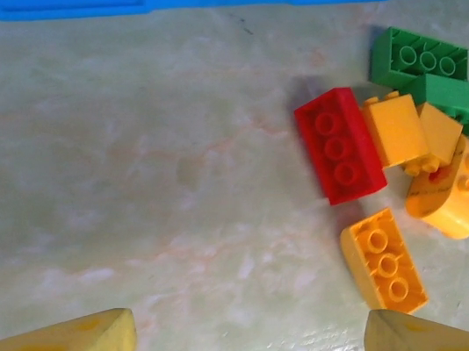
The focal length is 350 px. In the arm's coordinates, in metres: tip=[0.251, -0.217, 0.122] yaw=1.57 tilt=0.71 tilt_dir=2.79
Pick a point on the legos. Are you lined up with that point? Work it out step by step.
Legos: pixel (394, 137)
Spot straight below the gripper: (197, 274)
Offset right in the image ≈ 0.110 m
Offset up in the image ≈ 0.082 m
Image right, in the arm's axes = (cos(yaw), sin(yaw)) = (cos(1.57), sin(1.57)) = (0.001, 1.000)
Image up, in the arm's axes = (-sin(yaw), cos(yaw)) = (-1.000, 0.001)
Move = offset right × image right + offset up × image up = 0.110 × (0.001, 1.000) + 0.082 × (-1.000, 0.001) = (-0.082, 0.110) m
New position = tip + move = (0.251, -0.217) + (-0.082, 0.110) = (0.169, -0.107) m
Distance to move = √((-0.082)² + 0.110²) = 0.137 m
Lined up (within 0.02 m)? 0.137 ≥ 0.02, so no
